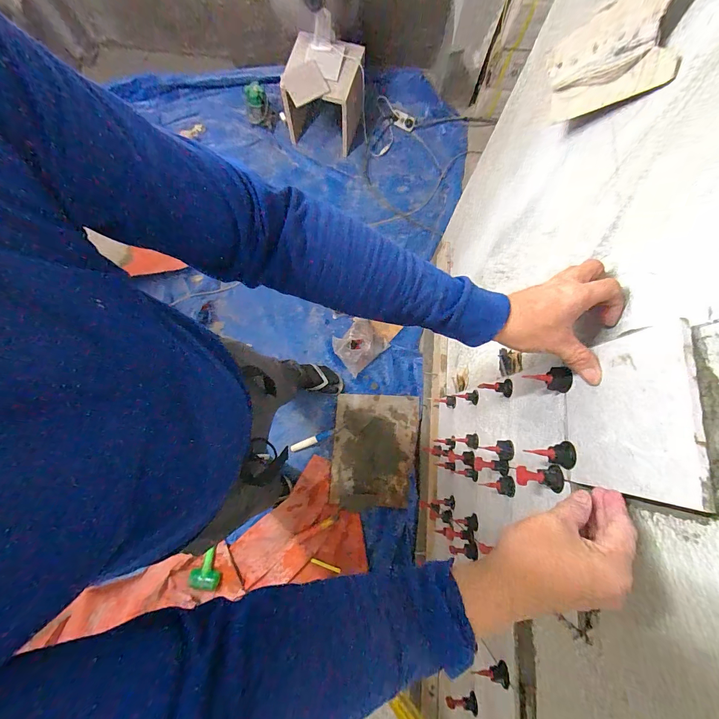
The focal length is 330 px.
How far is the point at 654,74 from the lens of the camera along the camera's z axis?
332mm

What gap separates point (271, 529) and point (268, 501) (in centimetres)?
10.1

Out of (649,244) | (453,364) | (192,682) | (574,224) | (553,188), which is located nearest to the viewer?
(192,682)

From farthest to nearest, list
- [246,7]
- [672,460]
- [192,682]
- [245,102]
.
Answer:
[245,102] → [246,7] → [672,460] → [192,682]

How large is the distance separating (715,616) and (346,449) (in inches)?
45.92

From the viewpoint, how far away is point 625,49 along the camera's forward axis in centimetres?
34.6

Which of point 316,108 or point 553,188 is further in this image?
point 316,108

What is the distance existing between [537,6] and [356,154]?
829 mm

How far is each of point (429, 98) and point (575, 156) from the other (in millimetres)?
1530

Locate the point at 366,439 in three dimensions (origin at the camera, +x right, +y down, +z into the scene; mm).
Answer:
(29, 327, 1358)

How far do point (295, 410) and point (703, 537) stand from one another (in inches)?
48.16

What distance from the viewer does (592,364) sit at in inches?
13.81

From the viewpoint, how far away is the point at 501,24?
50.87 inches

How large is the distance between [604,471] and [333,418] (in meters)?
1.109

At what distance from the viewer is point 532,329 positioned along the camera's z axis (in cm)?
33.8

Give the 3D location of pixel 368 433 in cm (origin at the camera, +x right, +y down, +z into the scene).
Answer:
(3.6, 30.2, 136.6)

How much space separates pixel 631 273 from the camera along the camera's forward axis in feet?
1.154

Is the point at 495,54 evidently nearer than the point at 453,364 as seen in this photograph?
No

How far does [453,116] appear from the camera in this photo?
1.659 metres

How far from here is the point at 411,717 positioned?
0.799 m

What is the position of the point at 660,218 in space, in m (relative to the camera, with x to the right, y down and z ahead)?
(0.294, -0.137, 0.325)

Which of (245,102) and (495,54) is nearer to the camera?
(495,54)

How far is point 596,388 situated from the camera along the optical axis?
1.179 ft
